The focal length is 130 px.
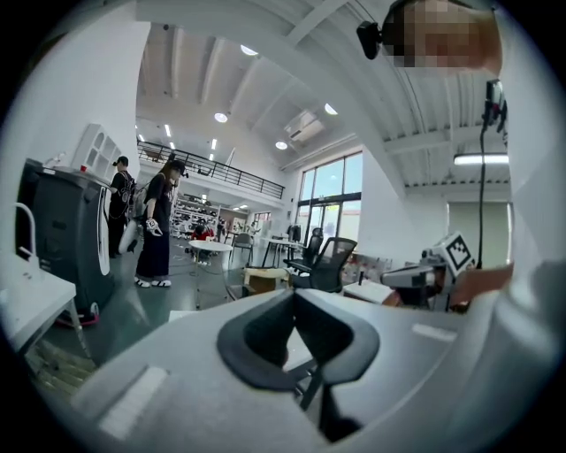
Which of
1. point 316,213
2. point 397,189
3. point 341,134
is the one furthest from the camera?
point 316,213

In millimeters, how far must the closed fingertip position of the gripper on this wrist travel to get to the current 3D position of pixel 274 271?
821

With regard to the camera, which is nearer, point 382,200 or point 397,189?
point 397,189

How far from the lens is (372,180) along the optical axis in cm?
383.0

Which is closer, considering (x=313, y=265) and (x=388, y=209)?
(x=313, y=265)

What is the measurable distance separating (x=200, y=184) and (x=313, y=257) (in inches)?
218.85

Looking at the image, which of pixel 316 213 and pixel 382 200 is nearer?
pixel 382 200

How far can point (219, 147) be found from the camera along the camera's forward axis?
17.830 feet

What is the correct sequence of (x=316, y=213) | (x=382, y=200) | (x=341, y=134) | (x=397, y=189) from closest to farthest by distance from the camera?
(x=397, y=189) < (x=382, y=200) < (x=341, y=134) < (x=316, y=213)

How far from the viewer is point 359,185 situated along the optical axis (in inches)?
177.50

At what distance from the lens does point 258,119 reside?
5056 mm

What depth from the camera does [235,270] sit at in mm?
2639

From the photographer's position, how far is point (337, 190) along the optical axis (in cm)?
524.5

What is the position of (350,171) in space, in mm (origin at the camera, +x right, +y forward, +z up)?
(2477, 4875, 2158)

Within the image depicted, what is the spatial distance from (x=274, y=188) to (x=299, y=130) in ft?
10.878

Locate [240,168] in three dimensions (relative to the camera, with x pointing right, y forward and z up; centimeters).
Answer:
(-238.9, 616.1, 281.7)

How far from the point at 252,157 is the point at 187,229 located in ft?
15.090

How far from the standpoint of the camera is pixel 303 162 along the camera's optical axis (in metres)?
6.448

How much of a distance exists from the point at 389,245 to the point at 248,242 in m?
3.858

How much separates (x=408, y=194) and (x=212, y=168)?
7.579 m

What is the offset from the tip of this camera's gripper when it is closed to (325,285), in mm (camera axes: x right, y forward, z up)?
(371, 1195, -582)

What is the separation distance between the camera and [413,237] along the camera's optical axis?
273.3 centimetres

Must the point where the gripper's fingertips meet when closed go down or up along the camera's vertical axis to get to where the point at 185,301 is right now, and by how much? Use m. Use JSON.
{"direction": "down", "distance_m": 0.821}

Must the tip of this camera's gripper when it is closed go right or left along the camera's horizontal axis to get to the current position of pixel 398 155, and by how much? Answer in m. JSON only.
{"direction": "right", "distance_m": 2.126}

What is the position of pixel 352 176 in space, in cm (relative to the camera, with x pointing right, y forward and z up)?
(248.8, 478.3, 189.9)

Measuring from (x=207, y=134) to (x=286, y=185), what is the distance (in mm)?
4768

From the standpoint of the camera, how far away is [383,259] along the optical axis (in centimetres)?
295.4
